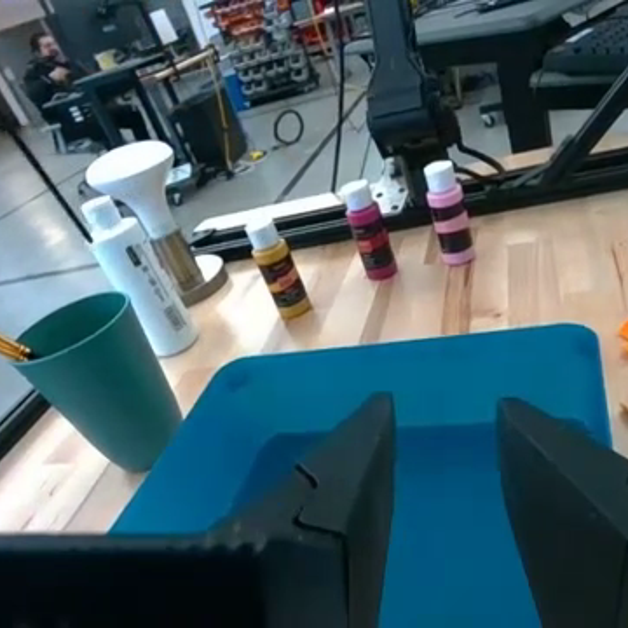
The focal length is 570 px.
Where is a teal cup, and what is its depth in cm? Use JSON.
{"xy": [96, 374], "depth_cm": 37.0}
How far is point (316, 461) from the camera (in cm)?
7.7
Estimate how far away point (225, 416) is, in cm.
38.7
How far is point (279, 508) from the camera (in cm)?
6.4
